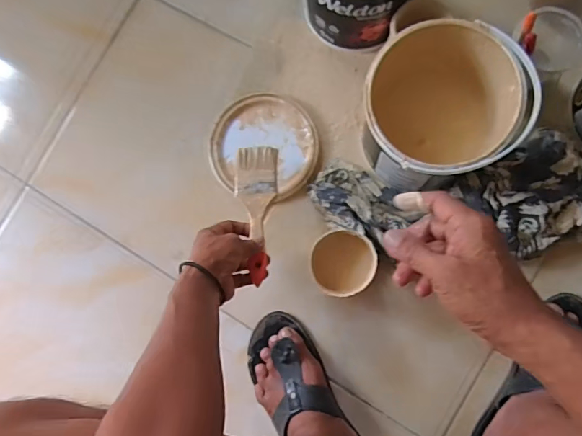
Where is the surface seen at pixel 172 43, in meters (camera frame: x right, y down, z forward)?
(-0.205, -0.302, 0.745)

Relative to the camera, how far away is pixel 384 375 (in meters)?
0.66

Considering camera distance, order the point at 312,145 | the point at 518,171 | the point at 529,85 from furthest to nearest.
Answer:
the point at 312,145 → the point at 518,171 → the point at 529,85

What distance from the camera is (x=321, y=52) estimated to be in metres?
0.71

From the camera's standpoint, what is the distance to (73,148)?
768mm

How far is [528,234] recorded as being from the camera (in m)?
0.59

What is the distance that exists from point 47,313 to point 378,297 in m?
0.54

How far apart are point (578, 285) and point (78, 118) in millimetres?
874

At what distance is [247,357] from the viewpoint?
0.68m

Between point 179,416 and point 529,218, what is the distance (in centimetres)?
50.8

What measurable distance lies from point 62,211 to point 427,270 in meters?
0.65

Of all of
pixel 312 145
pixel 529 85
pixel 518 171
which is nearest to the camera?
pixel 529 85

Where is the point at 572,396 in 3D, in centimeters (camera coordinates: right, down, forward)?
(19.6, 12.5, 30.0)

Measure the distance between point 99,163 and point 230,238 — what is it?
0.36 m

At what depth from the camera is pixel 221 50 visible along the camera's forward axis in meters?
0.74

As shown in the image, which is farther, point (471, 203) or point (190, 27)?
point (190, 27)

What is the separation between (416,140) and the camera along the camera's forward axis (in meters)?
0.59

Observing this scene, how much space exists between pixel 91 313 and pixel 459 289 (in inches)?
23.80

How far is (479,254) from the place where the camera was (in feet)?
1.07

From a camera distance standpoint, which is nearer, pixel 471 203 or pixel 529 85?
pixel 529 85

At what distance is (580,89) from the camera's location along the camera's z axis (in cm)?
63.2

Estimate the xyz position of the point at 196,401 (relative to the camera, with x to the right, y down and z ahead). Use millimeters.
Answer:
(-78, 152, 357)

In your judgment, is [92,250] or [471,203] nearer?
[471,203]
